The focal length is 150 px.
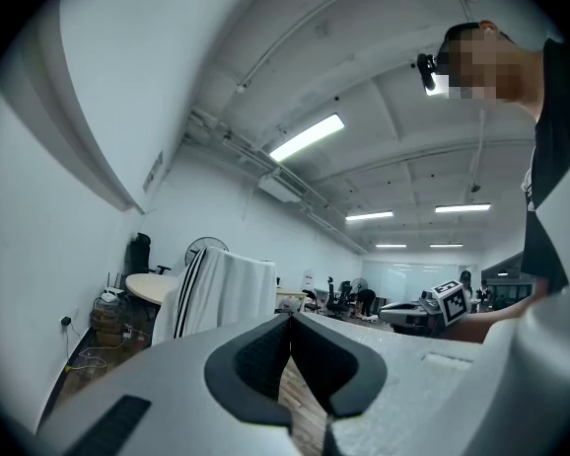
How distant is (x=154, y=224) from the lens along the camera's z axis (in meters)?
2.161

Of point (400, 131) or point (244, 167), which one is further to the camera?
point (244, 167)

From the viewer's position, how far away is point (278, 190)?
3.500m

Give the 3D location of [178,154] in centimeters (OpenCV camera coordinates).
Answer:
(-208.7, -145.6, 244.8)

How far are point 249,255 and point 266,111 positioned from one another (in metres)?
2.879

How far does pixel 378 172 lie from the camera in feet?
10.273

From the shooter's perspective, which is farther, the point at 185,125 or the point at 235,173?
the point at 235,173

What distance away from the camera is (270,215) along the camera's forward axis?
3.900 meters

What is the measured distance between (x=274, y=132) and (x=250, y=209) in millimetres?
1815

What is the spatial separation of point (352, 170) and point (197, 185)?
3304mm

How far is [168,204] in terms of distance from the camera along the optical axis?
234.4 centimetres

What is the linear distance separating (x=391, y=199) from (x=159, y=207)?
5.760 metres

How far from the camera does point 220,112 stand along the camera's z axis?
1970 millimetres

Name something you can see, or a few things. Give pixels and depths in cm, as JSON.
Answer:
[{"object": "white garment", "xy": [218, 290], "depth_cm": 48.9}]

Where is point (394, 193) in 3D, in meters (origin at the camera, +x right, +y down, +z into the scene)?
(3.138, -1.025, 3.651)

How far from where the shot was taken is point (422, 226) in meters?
4.712

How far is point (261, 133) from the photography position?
8.142 feet

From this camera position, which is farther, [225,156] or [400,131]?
[225,156]
